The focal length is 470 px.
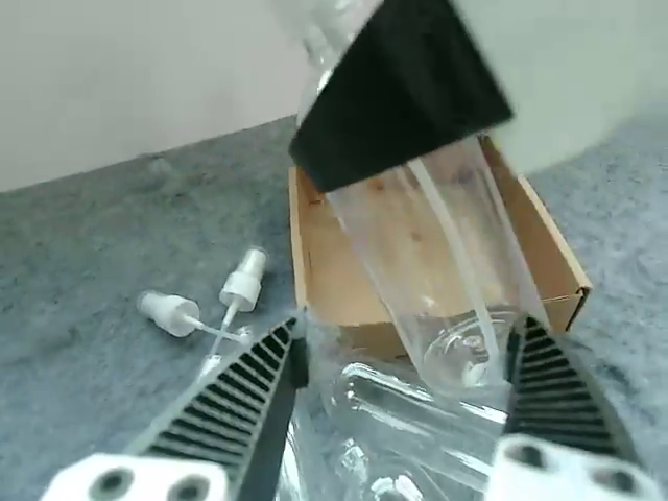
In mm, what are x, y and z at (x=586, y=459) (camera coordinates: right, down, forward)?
(40, 33, 75)

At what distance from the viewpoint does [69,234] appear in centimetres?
51.0

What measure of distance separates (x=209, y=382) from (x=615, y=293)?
357 millimetres

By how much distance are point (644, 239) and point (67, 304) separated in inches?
20.03

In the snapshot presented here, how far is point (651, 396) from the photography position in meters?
0.298

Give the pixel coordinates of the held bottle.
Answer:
(458, 314)

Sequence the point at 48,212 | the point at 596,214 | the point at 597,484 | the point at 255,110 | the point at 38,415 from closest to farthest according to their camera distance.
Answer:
the point at 597,484 < the point at 38,415 < the point at 596,214 < the point at 48,212 < the point at 255,110

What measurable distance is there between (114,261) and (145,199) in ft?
0.325

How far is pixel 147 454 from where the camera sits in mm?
82

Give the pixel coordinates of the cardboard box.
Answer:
(549,249)

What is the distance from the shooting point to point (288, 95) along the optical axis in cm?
61.8

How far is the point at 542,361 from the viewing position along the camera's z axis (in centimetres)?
10.2

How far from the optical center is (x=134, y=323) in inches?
16.07

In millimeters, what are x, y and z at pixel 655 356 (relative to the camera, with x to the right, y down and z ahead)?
(218, 73, 319)

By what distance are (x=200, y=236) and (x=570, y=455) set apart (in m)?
0.444

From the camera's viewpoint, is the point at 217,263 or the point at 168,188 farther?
the point at 168,188

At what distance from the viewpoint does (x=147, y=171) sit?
58.2 cm

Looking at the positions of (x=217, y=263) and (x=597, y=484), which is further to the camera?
(x=217, y=263)

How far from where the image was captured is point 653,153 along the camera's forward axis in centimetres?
47.9
